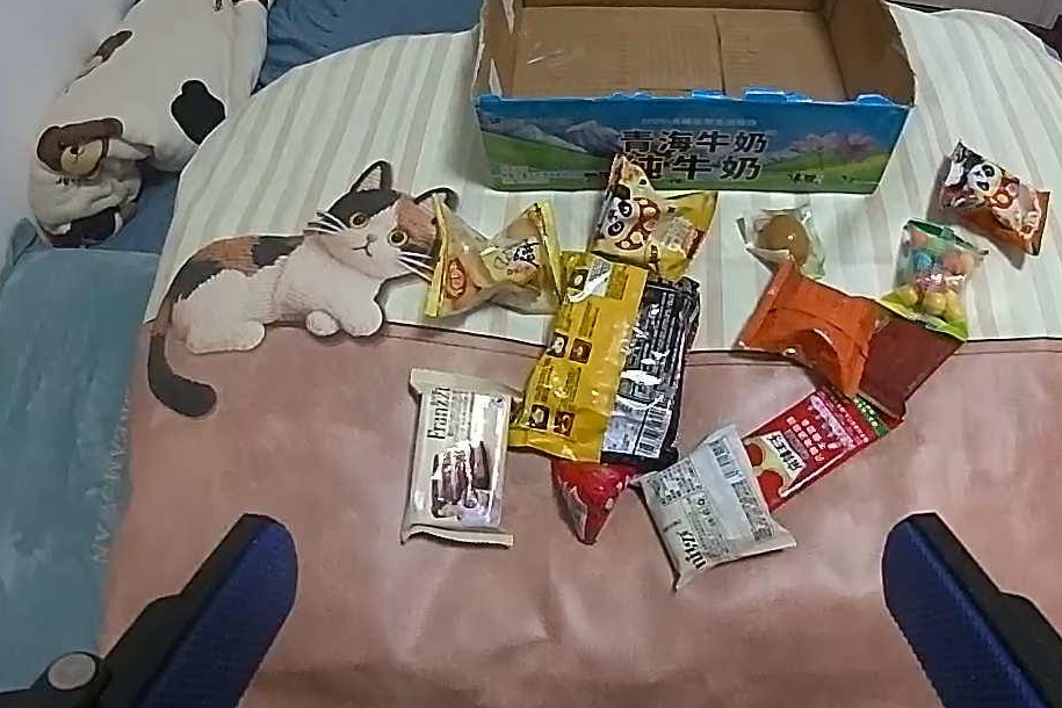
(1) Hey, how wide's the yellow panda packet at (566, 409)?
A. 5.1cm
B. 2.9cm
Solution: A. 5.1cm
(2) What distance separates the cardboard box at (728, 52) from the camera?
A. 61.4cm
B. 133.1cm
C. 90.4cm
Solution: A. 61.4cm
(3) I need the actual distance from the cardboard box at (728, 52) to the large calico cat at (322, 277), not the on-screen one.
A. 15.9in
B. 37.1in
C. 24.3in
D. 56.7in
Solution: A. 15.9in
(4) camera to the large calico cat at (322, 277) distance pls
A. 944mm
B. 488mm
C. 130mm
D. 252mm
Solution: B. 488mm
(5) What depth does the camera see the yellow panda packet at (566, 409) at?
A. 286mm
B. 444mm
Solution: B. 444mm
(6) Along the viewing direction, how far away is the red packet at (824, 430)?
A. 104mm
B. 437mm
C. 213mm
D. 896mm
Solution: B. 437mm
